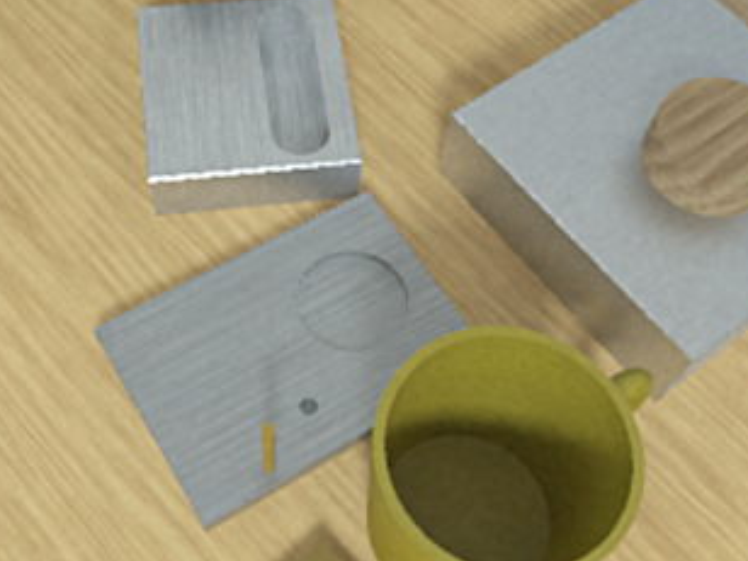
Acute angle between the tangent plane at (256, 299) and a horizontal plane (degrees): 0
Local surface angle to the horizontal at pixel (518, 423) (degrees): 86
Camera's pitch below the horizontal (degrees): 61
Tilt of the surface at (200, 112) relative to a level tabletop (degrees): 0
